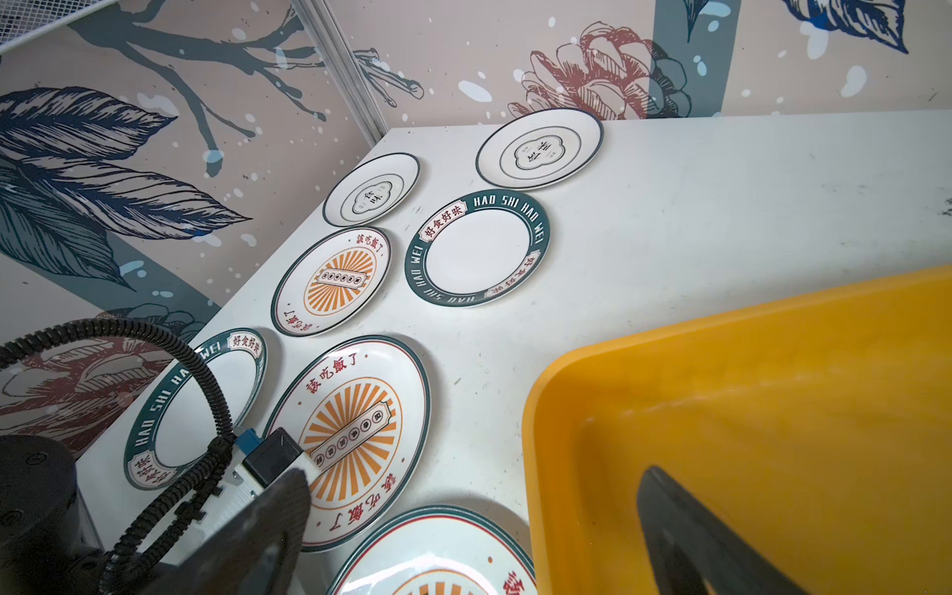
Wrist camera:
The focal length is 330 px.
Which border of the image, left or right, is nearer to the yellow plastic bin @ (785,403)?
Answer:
right
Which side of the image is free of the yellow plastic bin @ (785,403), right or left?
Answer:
left
